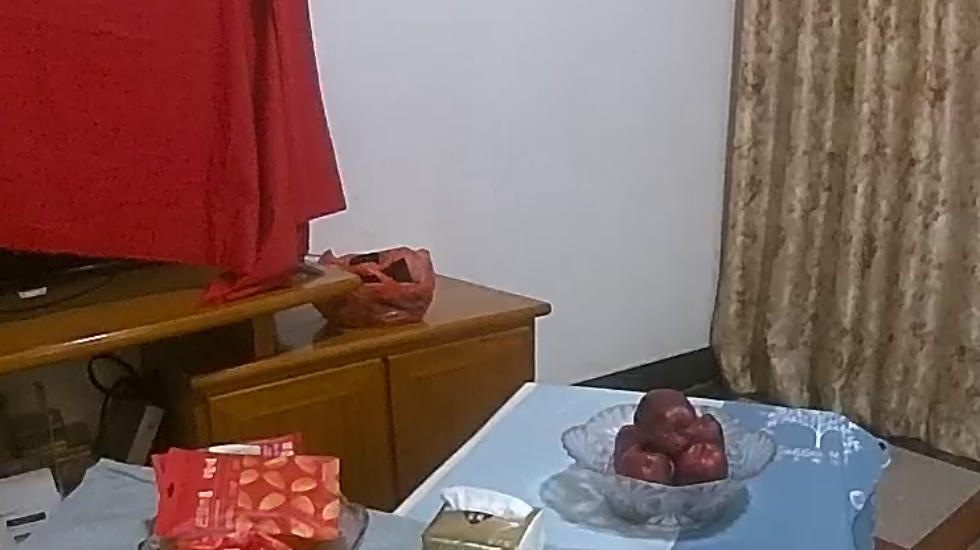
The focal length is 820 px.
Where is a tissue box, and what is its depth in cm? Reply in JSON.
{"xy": [484, 536], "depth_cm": 82.6}
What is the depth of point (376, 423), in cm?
152.8
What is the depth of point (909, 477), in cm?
224.2
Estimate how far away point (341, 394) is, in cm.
145.9
